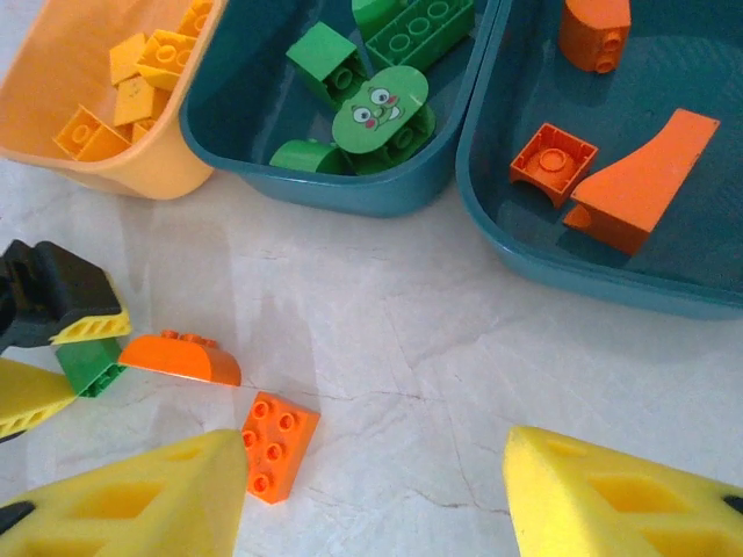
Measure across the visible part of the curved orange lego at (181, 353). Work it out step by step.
Actual size ~ 6.3 cm
Opposite edges: (127, 343), (238, 365)
Size in the image = sqrt((238 - 127)**2 + (365 - 343)**2) = 113 px
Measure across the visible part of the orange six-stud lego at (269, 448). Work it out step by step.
Actual size ~ 4.9 cm
Opposite edges: (252, 494), (289, 401)
Size in the image = sqrt((289 - 252)**2 + (494 - 401)**2) = 100 px
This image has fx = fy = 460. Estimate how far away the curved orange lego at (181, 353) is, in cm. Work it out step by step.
Depth = focal length * actual size / size in the image = 460 * 6.3 / 113 = 25.6 cm
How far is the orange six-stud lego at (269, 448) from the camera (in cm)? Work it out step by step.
Depth = focal length * actual size / size in the image = 460 * 4.9 / 100 = 22.5 cm
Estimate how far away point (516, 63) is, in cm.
25.0
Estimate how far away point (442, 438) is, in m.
0.231
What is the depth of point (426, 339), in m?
0.248
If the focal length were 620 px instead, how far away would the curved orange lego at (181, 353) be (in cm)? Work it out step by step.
Depth = focal length * actual size / size in the image = 620 * 6.3 / 113 = 34.6 cm
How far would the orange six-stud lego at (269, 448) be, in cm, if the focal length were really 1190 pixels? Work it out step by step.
Depth = focal length * actual size / size in the image = 1190 * 4.9 / 100 = 58.3 cm
